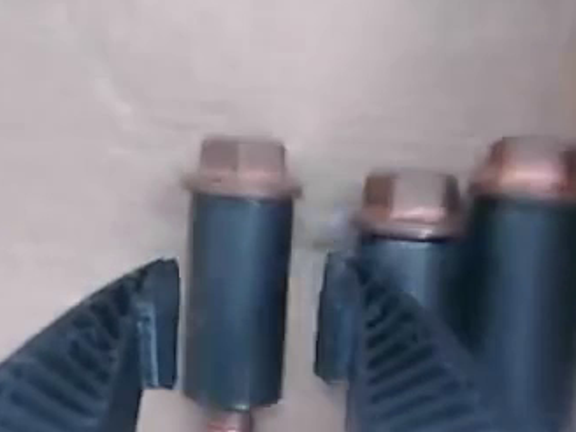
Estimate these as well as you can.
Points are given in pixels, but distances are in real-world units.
straight-line distance pixel column 18, row 329 to pixel column 510, row 190 ... 10.0 centimetres
straight-line distance pixel column 104, row 36 to pixel column 466, row 158 ... 7.6 centimetres
straight-line distance pixel column 262, row 369 to pixel column 218, row 76 ... 5.6 centimetres
how much farther pixel column 218, row 76 is than pixel column 510, row 190 ... 2.1 centimetres
pixel column 146, row 74 distance from viewpoint ... 15.6 centimetres
pixel column 466, row 158 z distance from camera ... 15.0 centimetres
viewer distance to pixel column 18, row 329 ... 16.4 centimetres
